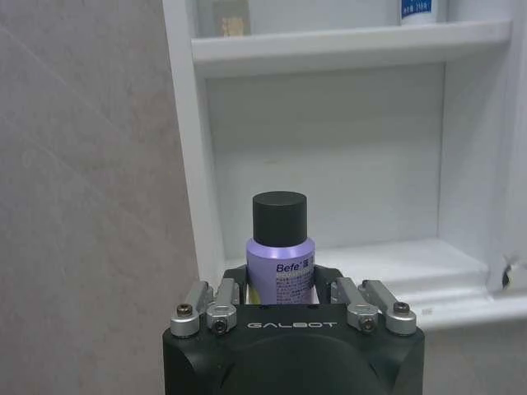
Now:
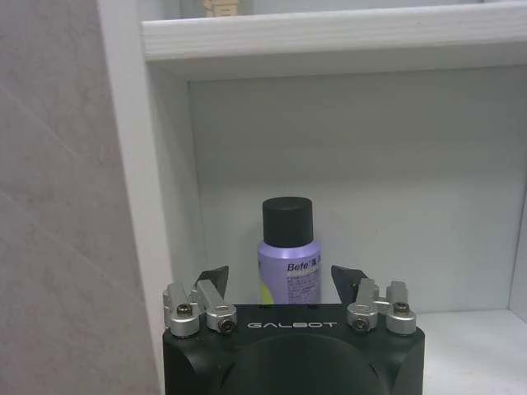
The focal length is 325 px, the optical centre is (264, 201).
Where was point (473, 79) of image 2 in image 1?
[396, 73]
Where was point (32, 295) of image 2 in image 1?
[82, 244]
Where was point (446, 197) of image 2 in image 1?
[384, 156]
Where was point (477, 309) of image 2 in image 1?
[412, 238]
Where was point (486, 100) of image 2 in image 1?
[405, 88]
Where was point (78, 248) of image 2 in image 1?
[119, 205]
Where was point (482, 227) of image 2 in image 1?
[410, 177]
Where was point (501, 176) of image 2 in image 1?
[420, 140]
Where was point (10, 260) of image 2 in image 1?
[66, 217]
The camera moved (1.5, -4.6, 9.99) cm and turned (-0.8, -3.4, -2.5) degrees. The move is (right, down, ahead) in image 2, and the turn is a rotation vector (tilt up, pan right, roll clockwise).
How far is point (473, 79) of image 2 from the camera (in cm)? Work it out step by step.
In image 1: (396, 73)
Lens distortion: small
Corrected for the turn = (396, 73) rotated by (0.8, 3.4, 2.5) degrees = (426, 71)
Disparity in x = 426 - 473 = -47 px
Pixels from centre = 426 - 264 = 162 px
Depth = (focal length * move right - pixels from centre * move ahead) / disparity = (325 * 1.5 - 162 * 9.99) / (-47) = (487.5 - 1618.38) / (-47) = -1130.88 / (-47) = 24.1 cm
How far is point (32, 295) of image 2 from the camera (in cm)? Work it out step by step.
In image 1: (82, 244)
Lens distortion: small
Corrected for the turn = (82, 244) rotated by (0.8, 3.4, 2.5) degrees = (105, 231)
Disparity in x = 105 - 32 = 73 px
Pixels from centre = 105 - 264 = -159 px
Depth = (focal length * move right - pixels from centre * move ahead) / disparity = (325 * 1.5 - (-159) * 9.99) / 73 = (487.5 - (-1588.41)) / 73 = 2075.91 / 73 = 28.4 cm
